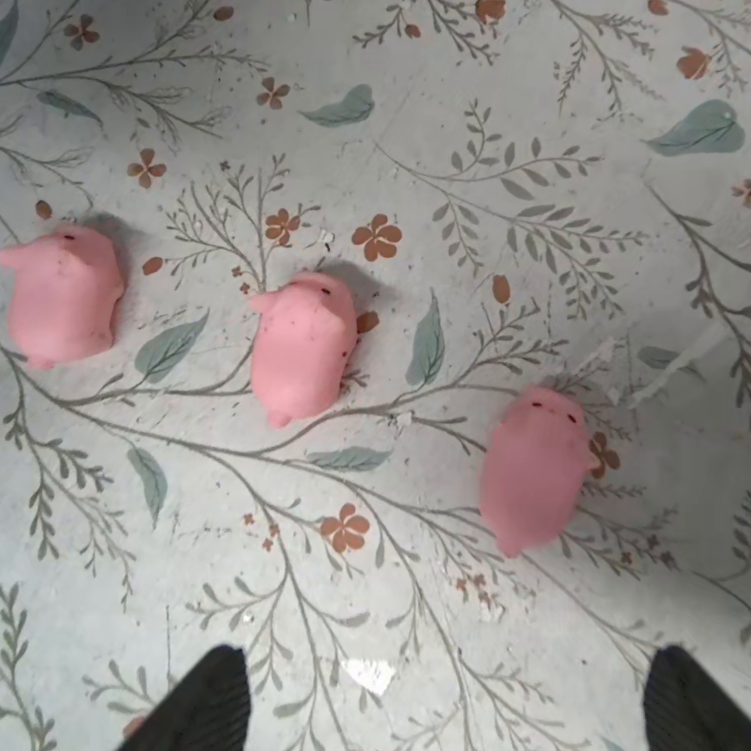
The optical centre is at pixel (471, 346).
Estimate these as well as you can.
- With the camera at the origin and axes x right, y down, z forward, what are the coordinates of the small pink plastic pig figurine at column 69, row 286 in m?
= (-0.123, -0.017, 0.192)
- Could you estimate the x, y, z coordinates of the pink pig toy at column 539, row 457 relative to the camera? I'd like them in m, and the axes are x right, y down, z forward.
= (0.027, 0.031, 0.171)
